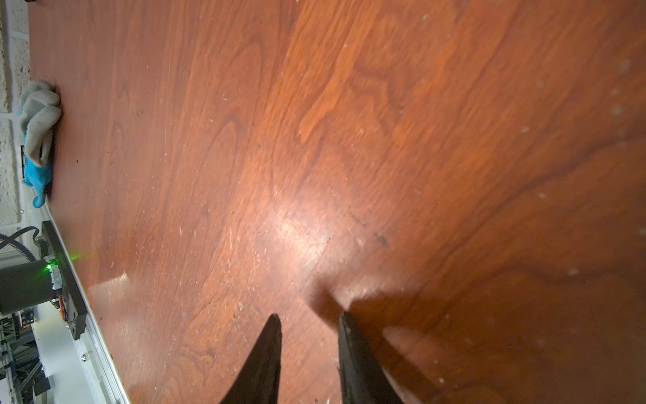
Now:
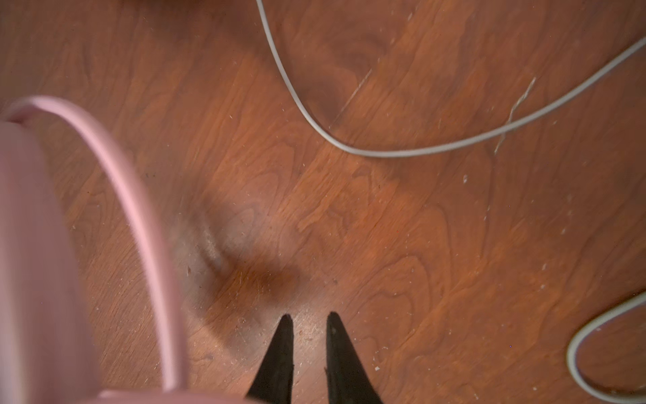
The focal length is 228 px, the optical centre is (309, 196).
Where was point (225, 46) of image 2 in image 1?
out of view
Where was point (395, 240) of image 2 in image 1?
[568, 98]
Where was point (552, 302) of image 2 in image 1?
out of view
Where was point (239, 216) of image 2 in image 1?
[219, 139]
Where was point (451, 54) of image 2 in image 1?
out of view
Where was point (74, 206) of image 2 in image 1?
[103, 170]
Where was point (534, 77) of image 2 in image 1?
out of view
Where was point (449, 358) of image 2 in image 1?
out of view
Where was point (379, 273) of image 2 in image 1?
[507, 211]
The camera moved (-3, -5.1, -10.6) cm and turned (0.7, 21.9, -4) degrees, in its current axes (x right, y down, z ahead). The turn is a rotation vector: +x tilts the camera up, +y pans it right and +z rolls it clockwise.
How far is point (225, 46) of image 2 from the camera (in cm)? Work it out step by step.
In image 1: out of view, so can't triangulate
Estimated depth ≈ 20.0 cm
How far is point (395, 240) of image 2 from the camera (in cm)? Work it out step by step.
In image 1: (568, 98)
Lens distortion: small
With the camera's turn undone = (568, 98) rotated by (-0.7, -21.9, 4) degrees = (427, 137)
Parallax in y = 137 - 240 = -103 px
Pixels from centre = 137 - 196 = -59 px
Depth = (focal length * move down - pixels from centre * move ahead) / parallax = (228 * (-5.1) - (-59) * (-10.6)) / (-103) = (-1162.8 - 625.4) / (-103) = -1788.2 / (-103) = 17.4 cm
